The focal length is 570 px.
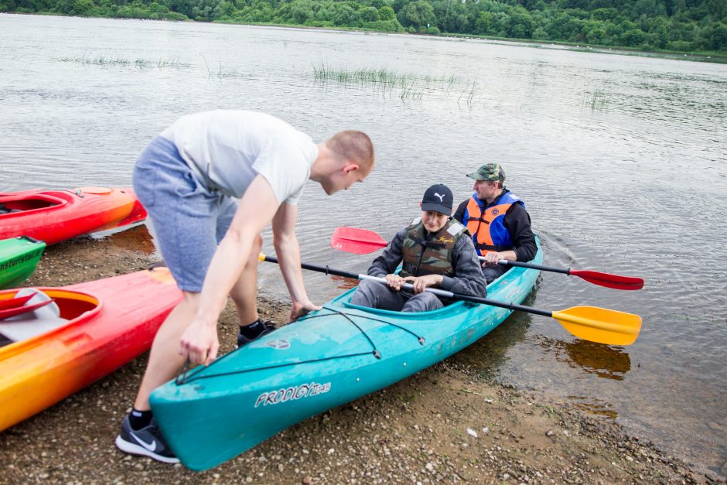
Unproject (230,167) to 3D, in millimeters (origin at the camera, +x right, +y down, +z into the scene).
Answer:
(-617, -349, 2627)

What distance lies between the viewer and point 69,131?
12.1m

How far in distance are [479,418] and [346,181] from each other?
2162mm

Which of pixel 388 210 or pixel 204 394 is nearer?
pixel 204 394

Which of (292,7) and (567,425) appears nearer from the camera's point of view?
(567,425)

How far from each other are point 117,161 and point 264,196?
9.12 metres

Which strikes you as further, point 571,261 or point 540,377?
point 571,261

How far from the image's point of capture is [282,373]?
10.3ft

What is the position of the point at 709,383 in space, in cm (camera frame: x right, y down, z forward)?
(313, 127, 511)

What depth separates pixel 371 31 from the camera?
241 feet

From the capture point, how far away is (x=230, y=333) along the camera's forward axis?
465 centimetres

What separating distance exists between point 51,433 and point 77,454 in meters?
0.28

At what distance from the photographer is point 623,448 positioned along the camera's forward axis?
3.98 metres

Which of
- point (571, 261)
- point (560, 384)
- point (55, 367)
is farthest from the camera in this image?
point (571, 261)

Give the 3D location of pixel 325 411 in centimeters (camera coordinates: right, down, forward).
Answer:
(-24, 108, 361)

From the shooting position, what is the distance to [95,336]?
3590 millimetres

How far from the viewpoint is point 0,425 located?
303 cm

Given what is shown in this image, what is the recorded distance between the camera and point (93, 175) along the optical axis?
9.39 meters

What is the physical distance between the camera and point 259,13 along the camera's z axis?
7356 centimetres

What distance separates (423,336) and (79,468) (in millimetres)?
2342

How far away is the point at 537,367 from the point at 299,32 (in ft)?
196

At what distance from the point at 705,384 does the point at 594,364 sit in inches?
37.1

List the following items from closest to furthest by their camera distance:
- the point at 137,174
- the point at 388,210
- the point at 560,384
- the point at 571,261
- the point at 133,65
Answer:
the point at 137,174
the point at 560,384
the point at 571,261
the point at 388,210
the point at 133,65
